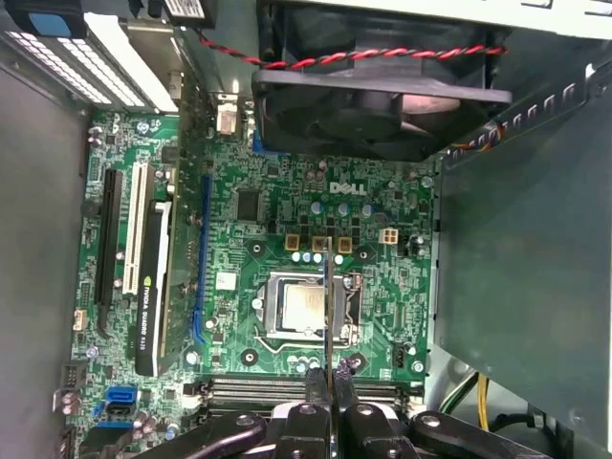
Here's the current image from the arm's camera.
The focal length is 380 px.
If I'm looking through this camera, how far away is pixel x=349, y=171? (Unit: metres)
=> It's roughly 0.272 metres from the lens.
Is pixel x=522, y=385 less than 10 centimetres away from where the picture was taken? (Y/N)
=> N
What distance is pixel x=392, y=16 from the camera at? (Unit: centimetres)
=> I'd say 12.2 centimetres.
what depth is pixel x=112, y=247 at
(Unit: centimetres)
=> The depth is 25.0 centimetres.
